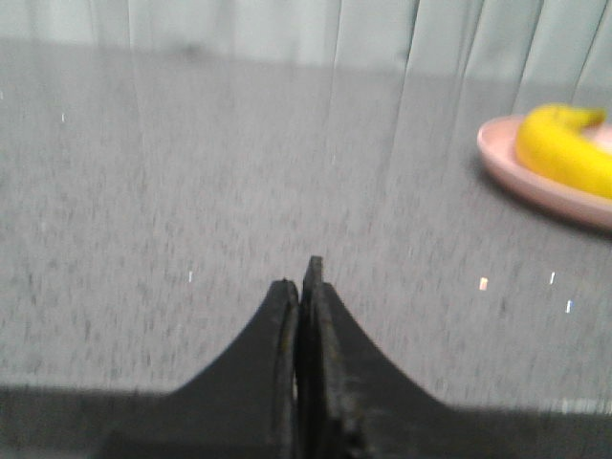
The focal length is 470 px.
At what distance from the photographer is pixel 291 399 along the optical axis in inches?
3.11

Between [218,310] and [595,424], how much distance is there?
166 millimetres

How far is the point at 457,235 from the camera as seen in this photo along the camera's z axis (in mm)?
305

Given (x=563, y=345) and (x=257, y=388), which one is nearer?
(x=257, y=388)

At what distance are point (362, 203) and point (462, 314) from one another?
0.123 metres

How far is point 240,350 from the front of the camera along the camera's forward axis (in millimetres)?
83

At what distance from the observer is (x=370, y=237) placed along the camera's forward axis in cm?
29.4

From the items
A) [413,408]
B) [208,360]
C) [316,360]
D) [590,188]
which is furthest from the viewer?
[590,188]

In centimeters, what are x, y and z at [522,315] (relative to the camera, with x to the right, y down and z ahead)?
(10.9, 5.4, 23.8)

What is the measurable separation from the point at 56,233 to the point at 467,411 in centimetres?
23.1

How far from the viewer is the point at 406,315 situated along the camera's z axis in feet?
0.755

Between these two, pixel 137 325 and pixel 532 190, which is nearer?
pixel 137 325

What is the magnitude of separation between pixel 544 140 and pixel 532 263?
135 mm

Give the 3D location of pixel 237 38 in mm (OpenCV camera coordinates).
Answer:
(-107, -263, 730)

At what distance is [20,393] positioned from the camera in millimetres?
178

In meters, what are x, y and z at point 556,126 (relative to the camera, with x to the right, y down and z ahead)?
(0.202, -0.066, 0.384)

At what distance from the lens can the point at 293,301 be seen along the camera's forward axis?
112mm

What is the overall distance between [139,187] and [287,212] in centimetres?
10.6

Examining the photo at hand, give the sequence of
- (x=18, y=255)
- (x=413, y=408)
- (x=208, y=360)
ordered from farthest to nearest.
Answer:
(x=18, y=255) > (x=208, y=360) > (x=413, y=408)

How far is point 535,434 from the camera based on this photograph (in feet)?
0.626

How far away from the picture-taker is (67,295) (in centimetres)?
22.3

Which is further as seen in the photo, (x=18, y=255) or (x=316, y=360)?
(x=18, y=255)

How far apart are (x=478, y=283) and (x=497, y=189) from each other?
0.143 metres
